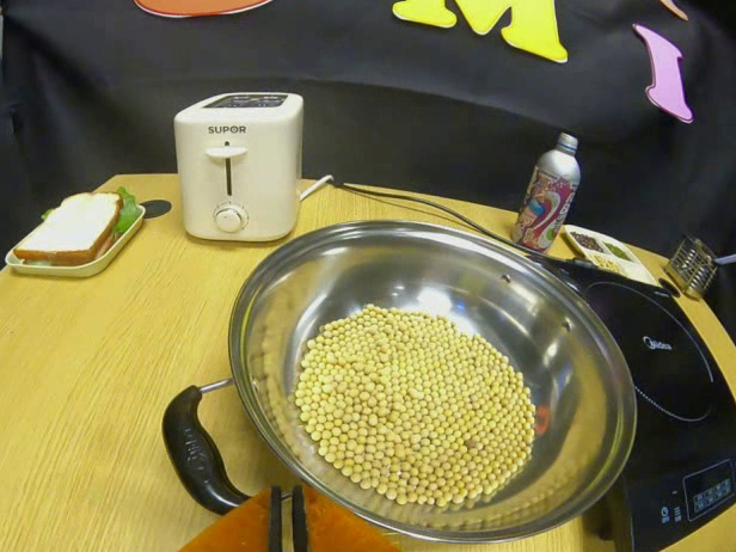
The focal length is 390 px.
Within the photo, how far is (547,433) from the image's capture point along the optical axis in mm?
232

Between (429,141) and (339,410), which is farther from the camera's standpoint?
(429,141)

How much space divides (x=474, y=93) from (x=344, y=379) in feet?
2.140

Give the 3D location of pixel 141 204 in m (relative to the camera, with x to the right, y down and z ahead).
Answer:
(-0.288, -0.118, 0.432)

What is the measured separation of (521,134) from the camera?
681 mm

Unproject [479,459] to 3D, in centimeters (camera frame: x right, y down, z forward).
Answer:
(7.9, 13.0, 21.6)

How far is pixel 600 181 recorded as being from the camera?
733mm

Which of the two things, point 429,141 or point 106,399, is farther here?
point 429,141

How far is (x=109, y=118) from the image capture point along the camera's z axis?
1.744 feet

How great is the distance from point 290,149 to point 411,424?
0.950 ft

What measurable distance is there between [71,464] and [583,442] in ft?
1.075

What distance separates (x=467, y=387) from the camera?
0.267 m

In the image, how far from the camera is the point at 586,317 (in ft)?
0.842

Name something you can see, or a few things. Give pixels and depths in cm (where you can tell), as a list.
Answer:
- plate (84, 269): 28.9 cm
- cable (446, 209)
- wide steel pot (583, 374): 24.2 cm
- black induction cooktop (667, 362)
- wooden table (34, 410): 17.3 cm
- white toaster (239, 165): 32.8 cm

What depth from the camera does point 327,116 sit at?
0.633 meters

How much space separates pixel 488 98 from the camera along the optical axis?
2.099ft

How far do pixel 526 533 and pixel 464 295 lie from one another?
0.739 feet

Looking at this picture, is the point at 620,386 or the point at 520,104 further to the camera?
the point at 520,104
